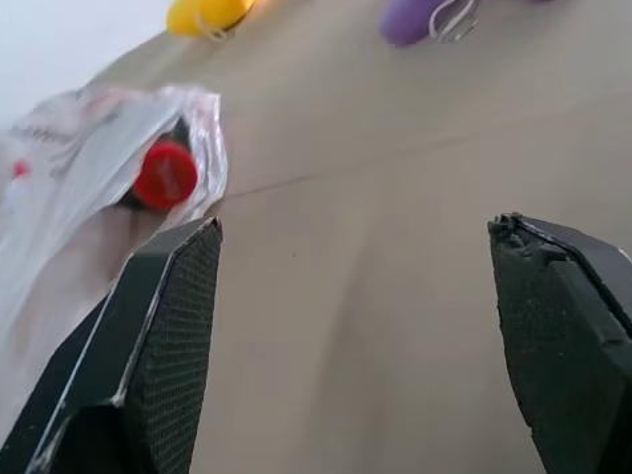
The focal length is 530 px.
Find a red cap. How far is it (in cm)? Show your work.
Location: (166, 183)
Opposite edges: (151, 208), (182, 146)
Size in the image = sqrt((182 - 151)^2 + (208 - 146)^2) = 69 px
Real size ≈ 3.3 cm
Depth = focal length * real size / size in the image = 530 * 3.3 / 69 = 25.3 cm
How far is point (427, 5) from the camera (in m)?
0.234
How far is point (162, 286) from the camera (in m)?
0.070
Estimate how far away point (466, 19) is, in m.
0.232
